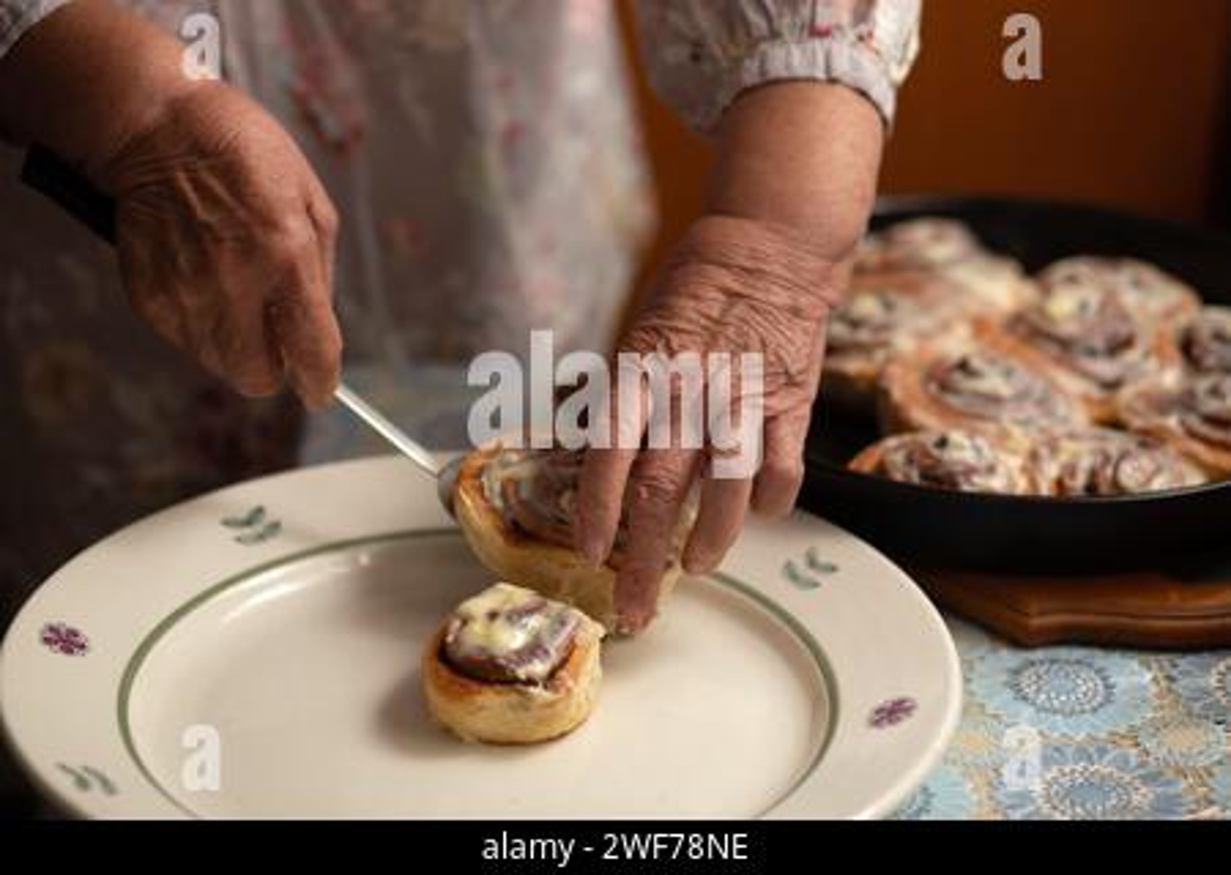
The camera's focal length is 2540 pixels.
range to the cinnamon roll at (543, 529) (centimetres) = 80.7
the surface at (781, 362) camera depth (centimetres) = 80.8
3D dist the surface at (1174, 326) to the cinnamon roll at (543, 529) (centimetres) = 31.7
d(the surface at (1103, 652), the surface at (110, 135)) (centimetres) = 35.7
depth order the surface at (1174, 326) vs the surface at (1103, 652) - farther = surface at (1174, 326)
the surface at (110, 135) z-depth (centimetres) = 80.5
